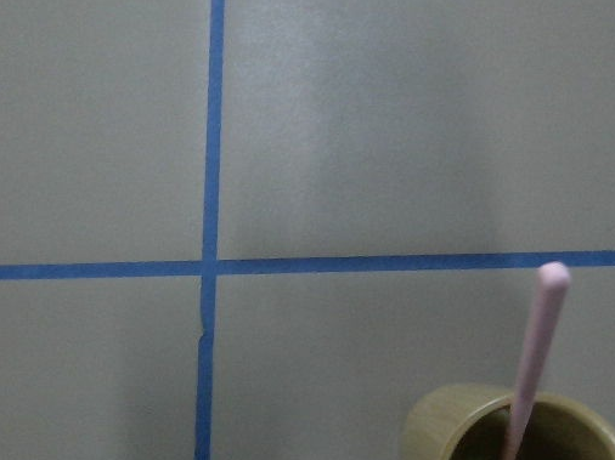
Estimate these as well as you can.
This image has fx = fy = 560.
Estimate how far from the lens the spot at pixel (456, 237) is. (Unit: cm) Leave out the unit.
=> 37.0
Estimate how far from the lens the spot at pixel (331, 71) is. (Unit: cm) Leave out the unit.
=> 39.9
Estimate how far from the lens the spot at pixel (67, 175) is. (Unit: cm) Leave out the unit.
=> 39.2
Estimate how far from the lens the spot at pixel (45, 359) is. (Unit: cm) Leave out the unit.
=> 36.7
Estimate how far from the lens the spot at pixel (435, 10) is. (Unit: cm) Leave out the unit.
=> 40.4
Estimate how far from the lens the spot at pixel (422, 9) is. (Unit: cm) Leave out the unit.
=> 40.5
